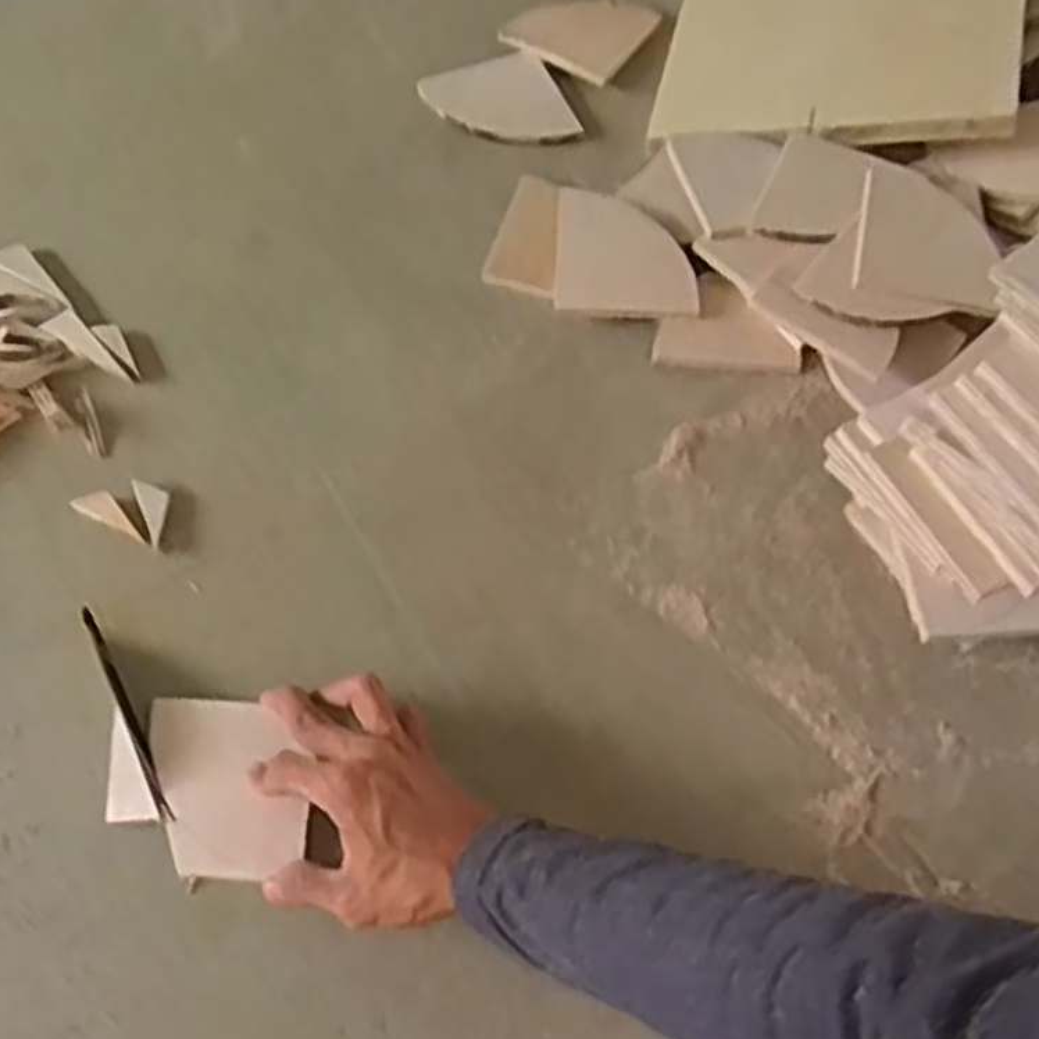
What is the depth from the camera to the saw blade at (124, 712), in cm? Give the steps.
Opposite edges: (85, 606), (169, 820)
True size across the line of sight ≈ 13.6 cm
Apparent size = √((169 - 85)² + (820 - 606)²) = 230 px
Focal length ≈ 1080 px
Depth = focal length · true size / apparent size = 1080 · 13.6 / 230 = 63.9 cm
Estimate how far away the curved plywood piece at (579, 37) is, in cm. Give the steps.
Opposite edges: (498, 38), (661, 16)
True size across the line of sight ≈ 13.4 cm
Apparent size = √((661 - 498)² + (38 - 16)²) = 164 px
Depth = focal length · true size / apparent size = 1080 · 13.4 / 164 = 88.2 cm
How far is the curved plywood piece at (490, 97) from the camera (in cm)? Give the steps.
Opposite edges: (417, 83), (583, 132)
True size across the line of sight ≈ 13.7 cm
Apparent size = √((583 - 417)² + (132 - 83)²) = 173 px
Depth = focal length · true size / apparent size = 1080 · 13.7 / 173 = 85.5 cm
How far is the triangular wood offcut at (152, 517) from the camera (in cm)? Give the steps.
Opposite edges: (135, 479), (158, 549)
True size across the line of sight ≈ 4.7 cm
Apparent size = √((158 - 135)² + (549 - 479)²) = 74 px
Depth = focal length · true size / apparent size = 1080 · 4.7 / 74 = 68.6 cm
